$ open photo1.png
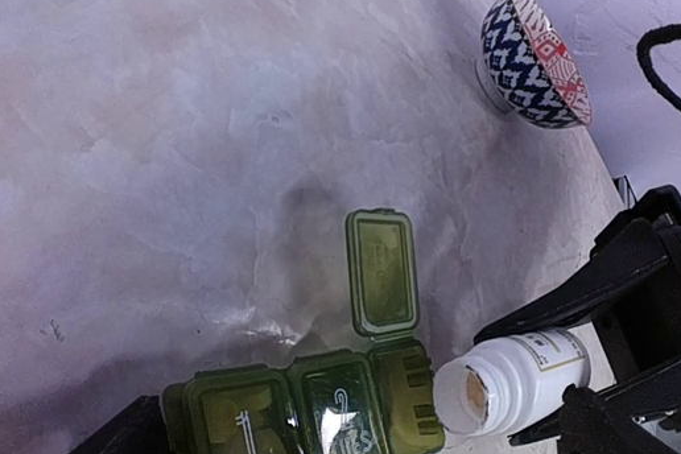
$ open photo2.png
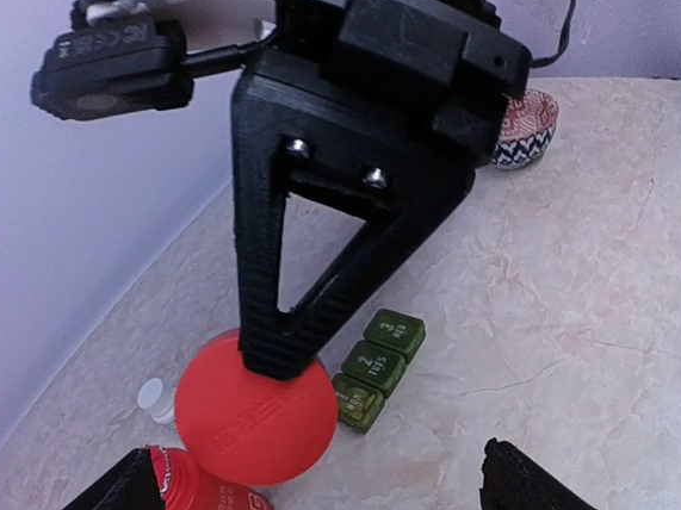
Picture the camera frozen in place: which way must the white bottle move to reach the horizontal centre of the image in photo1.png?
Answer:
left
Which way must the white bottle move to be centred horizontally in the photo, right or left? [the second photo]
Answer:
right
